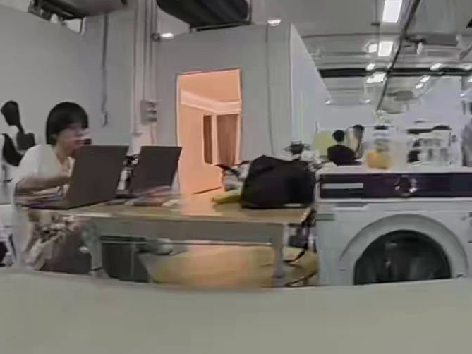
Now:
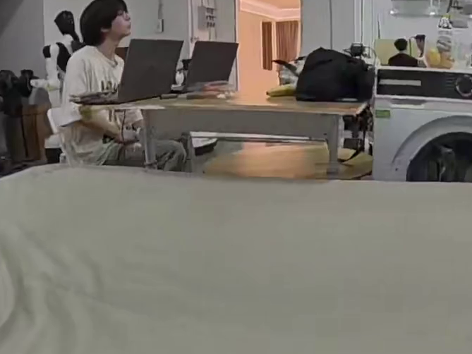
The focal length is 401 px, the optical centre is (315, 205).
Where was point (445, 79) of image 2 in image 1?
[385, 180]
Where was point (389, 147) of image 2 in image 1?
[334, 248]
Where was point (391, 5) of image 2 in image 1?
[327, 96]
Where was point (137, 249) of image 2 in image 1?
out of view
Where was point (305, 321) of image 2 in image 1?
out of view
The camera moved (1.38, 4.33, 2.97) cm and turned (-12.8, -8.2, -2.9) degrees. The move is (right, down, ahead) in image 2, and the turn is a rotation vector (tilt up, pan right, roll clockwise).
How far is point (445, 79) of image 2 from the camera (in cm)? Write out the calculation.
In image 1: (385, 180)
Lens distortion: too large to triangulate
Estimated depth: about 117.5 cm
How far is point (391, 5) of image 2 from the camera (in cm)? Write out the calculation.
In image 1: (327, 96)
Lens distortion: too large to triangulate
Estimated depth: about 689.3 cm
